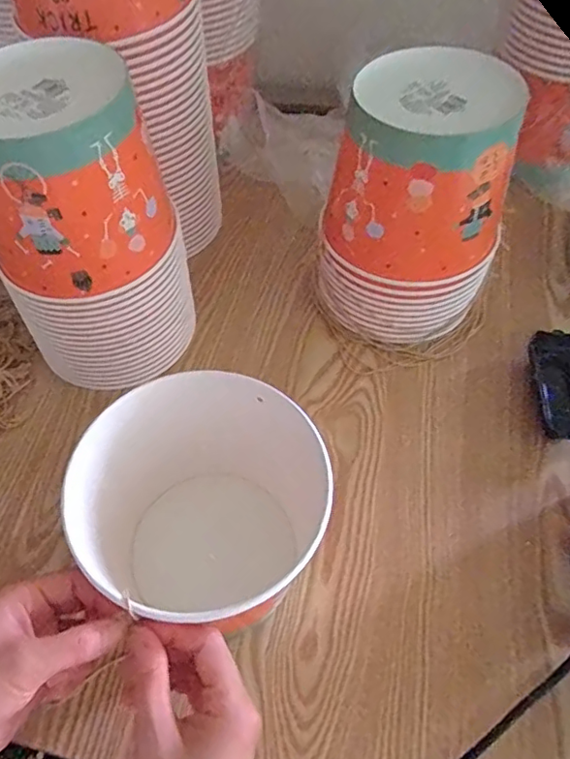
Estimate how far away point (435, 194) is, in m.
0.447
